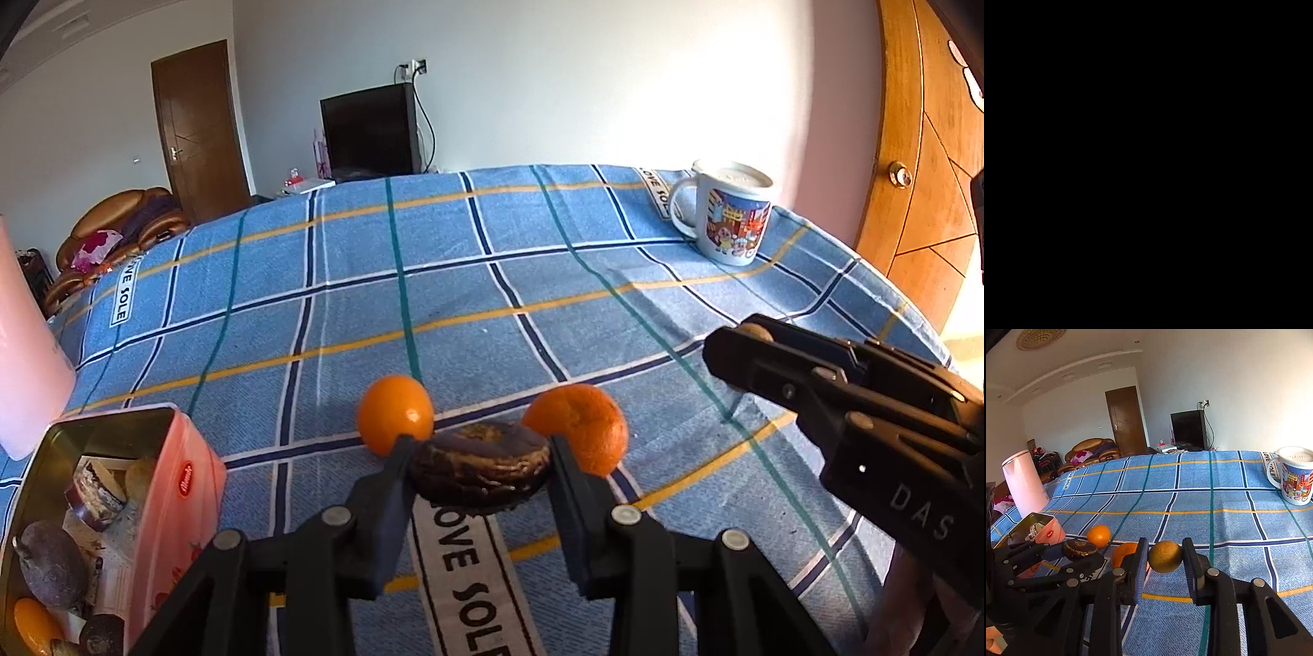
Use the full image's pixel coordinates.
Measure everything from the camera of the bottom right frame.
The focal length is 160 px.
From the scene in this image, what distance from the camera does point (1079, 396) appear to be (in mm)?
3336

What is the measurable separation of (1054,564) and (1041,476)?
3829mm

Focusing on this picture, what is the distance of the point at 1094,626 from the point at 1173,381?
2535 mm

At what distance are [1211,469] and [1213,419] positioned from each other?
4.571 feet

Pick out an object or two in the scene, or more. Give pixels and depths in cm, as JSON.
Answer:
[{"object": "yellowish round fruit", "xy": [1165, 556], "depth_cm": 10.0}]

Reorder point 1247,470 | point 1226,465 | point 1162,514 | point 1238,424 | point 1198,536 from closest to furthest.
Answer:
point 1198,536 → point 1162,514 → point 1247,470 → point 1226,465 → point 1238,424

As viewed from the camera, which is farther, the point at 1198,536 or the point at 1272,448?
the point at 1272,448

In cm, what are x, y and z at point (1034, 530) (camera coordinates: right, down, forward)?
(-25.8, 7.9, 26.6)

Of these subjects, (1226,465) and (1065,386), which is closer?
(1226,465)

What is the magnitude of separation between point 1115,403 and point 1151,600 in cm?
458.7

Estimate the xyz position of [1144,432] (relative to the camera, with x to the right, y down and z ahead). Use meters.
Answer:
(-0.169, -1.784, 4.325)

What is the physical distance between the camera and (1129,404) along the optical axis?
388.1 cm

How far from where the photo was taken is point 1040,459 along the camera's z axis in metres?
3.223

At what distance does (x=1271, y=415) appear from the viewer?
2.393 feet

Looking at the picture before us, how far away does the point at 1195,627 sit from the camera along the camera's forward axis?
0.096 metres

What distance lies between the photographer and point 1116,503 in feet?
1.157

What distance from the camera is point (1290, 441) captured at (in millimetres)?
661

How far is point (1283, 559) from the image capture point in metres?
0.125
